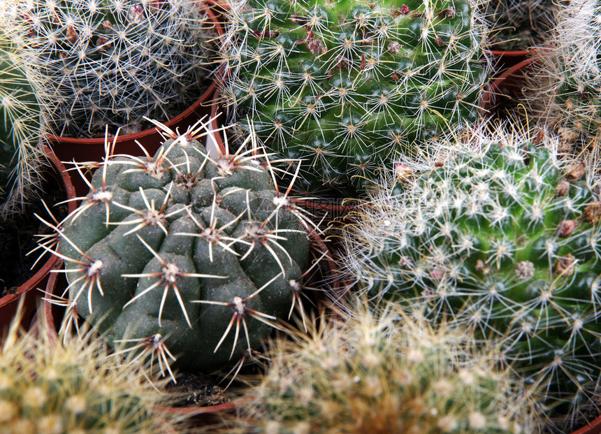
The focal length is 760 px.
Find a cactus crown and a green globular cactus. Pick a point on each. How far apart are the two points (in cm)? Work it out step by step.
Cactus crown: pixel (185, 251), depth ≈ 14.3 cm
Green globular cactus: pixel (380, 381), depth ≈ 11.8 cm
Gap across the image ≈ 3.9 cm
Depth gap = 14.3 - 11.8 = 2.5 cm
Distance = √(gap across the image² + depth gap²) = √(3.9² + 2.5²) = 4.6 cm
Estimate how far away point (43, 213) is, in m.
0.189
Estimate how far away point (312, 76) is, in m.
0.171
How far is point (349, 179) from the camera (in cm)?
18.8
